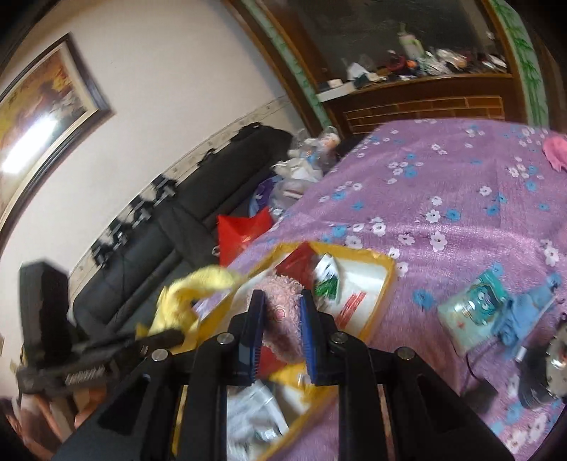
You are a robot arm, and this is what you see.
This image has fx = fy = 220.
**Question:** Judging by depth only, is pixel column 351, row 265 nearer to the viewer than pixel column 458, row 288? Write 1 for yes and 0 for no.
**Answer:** 0

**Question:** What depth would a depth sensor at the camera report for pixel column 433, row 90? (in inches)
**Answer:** 26.1

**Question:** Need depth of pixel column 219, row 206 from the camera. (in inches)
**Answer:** 46.2

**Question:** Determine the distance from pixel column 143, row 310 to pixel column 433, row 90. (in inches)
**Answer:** 71.1

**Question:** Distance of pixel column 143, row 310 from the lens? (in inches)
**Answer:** 36.1

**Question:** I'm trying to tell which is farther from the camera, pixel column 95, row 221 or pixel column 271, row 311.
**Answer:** pixel column 95, row 221

